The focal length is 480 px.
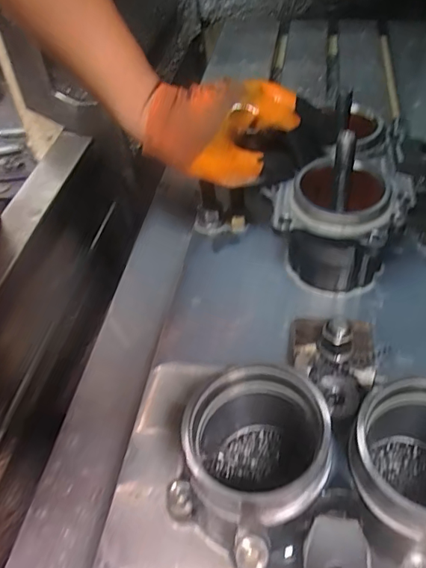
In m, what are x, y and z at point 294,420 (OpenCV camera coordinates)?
(0.063, 0.104, 0.373)

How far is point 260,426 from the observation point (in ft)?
1.241

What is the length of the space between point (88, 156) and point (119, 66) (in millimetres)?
563

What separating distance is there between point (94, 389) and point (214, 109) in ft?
0.882

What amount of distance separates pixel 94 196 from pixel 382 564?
2.722 ft

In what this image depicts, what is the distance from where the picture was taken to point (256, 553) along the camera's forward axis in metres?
0.302

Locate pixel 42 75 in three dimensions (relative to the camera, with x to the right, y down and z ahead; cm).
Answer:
(-28.0, -34.5, 81.9)

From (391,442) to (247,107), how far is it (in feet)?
0.929

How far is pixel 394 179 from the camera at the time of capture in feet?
1.362

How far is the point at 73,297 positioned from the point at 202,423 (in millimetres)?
640

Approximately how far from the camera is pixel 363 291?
17.23 inches

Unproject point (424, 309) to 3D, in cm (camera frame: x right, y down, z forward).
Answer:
(19.0, 2.2, 42.2)

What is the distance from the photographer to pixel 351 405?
354mm

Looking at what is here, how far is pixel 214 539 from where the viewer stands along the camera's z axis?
31.7 cm

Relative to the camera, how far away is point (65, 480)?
40.1cm

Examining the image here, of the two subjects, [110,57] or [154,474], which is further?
[110,57]

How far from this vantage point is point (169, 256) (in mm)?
582

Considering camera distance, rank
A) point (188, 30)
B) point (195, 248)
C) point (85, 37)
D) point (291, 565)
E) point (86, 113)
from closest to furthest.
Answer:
point (291, 565) < point (85, 37) < point (195, 248) < point (86, 113) < point (188, 30)

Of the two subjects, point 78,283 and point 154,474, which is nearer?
point 154,474

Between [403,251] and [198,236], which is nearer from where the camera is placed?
[403,251]

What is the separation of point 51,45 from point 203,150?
0.147 metres

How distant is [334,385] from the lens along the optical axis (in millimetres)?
366

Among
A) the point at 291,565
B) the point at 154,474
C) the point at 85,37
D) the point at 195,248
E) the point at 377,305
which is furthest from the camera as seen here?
the point at 195,248
